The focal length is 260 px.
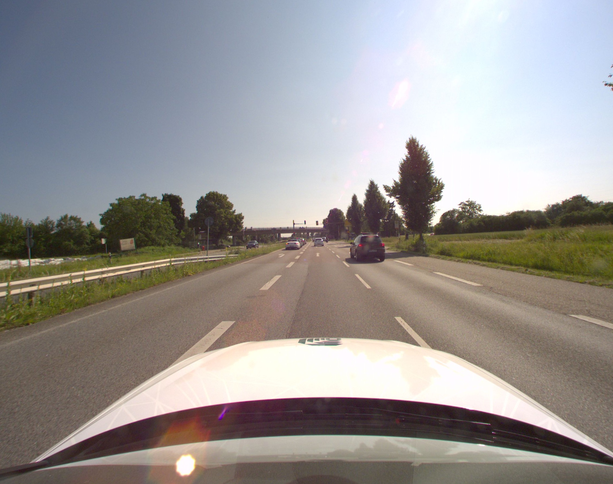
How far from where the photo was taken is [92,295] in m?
7.01

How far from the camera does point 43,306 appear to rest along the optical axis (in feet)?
18.8

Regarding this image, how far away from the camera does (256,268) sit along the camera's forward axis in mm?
14055

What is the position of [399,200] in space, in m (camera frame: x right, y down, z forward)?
(10.31, -4.53, 28.48)

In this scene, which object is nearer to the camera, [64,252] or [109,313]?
[109,313]

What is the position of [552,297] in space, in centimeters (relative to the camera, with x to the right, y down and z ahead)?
(587, 131, 603)

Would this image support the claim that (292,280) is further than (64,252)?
No

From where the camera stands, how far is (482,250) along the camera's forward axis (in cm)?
1663

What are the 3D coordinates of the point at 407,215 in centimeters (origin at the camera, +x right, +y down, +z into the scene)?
(1028, -261, 2608)

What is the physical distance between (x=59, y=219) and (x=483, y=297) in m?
99.3

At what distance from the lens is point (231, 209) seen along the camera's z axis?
70.1 meters

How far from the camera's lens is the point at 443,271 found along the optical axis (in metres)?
11.1

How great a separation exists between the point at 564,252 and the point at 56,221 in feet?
333

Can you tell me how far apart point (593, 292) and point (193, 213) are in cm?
7244

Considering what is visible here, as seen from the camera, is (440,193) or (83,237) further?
(83,237)

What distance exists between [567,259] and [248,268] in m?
14.5

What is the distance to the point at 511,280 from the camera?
8.45 m

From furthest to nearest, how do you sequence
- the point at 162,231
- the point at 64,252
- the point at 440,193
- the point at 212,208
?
the point at 64,252 → the point at 212,208 → the point at 162,231 → the point at 440,193

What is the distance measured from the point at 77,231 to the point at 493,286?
317 feet

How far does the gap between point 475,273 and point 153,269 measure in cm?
1252

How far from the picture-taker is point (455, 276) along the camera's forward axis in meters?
9.56

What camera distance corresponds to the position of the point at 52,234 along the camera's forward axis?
7400 centimetres

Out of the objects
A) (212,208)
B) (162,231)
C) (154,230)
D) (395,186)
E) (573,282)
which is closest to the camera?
(573,282)
